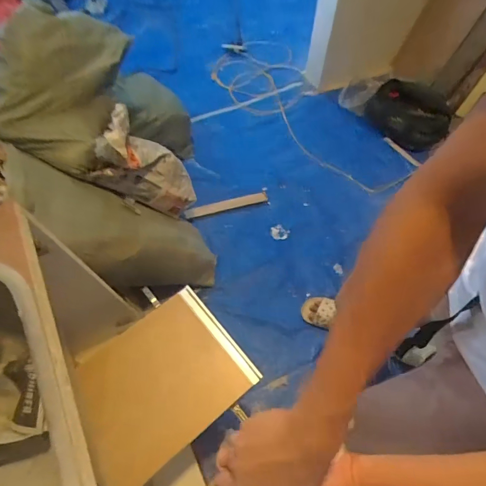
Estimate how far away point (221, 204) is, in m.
1.571
